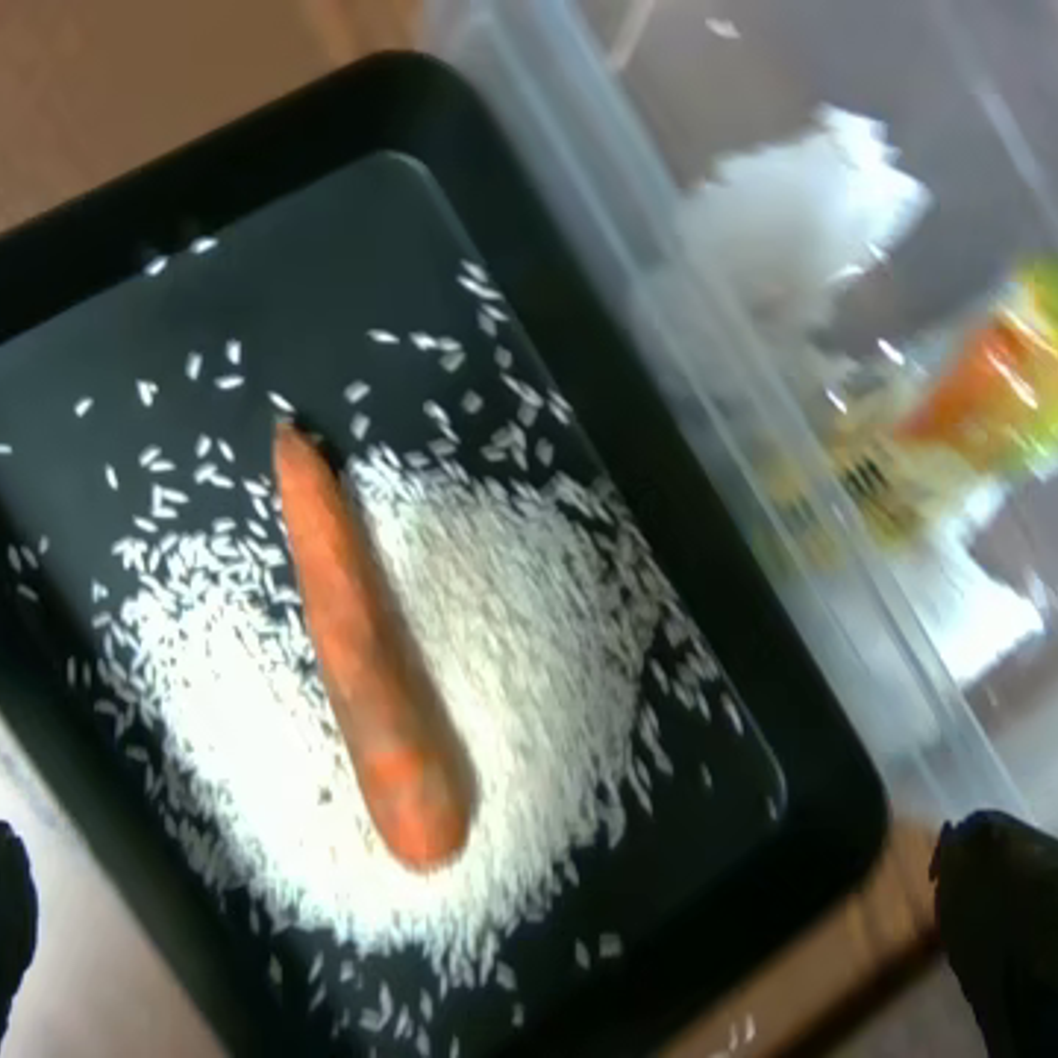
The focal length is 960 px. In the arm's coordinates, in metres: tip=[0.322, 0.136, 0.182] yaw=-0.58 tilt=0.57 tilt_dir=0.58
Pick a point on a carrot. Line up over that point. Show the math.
Carrot: at (389, 709)
Spot straight below the gripper: (307, 683)
Gap right in the picture: about 0.020 m
Gap up in the picture: about -0.005 m
Picture right, in the arm's axes = (cos(yaw), sin(yaw)) = (cos(-0.58), sin(-0.58)) = (0.836, -0.548)
Picture up, in the arm's axes = (-sin(yaw), cos(yaw)) = (0.548, 0.836)
Move = gap right * picture right + gap up * picture up = 0.020 * (0.836, -0.548) + (-0.005) * (0.548, 0.836) = (0.014, -0.015) m
Target = tip + move = (0.322, 0.136) + (0.014, -0.015) = (0.336, 0.121) m
Distance to move = sqrt(0.014^2 + (-0.015)^2) = 0.021 m
Lined up already (within 0.02 m)? 0.021 >= 0.02, so no
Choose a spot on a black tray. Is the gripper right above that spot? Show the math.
Black tray: at (374, 148)
Spot straight below the gripper: (307, 683)
Gap right in the picture: about 0.016 m
Gap up in the picture: about 0.162 m
Picture right, in the arm's axes = (cos(yaw), sin(yaw)) = (cos(-0.58), sin(-0.58)) = (0.836, -0.548)
Picture up, in the arm's axes = (-sin(yaw), cos(yaw)) = (0.548, 0.836)
Move = gap right * picture right + gap up * picture up = 0.016 * (0.836, -0.548) + 0.162 * (0.548, 0.836) = (0.102, 0.127) m
Target = tip + move = (0.322, 0.136) + (0.102, 0.127) = (0.424, 0.263) m
Distance to move = sqrt(0.102^2 + 0.127^2) = 0.163 m
Lined up (within 0.02 m)? 0.163 >= 0.02, so no
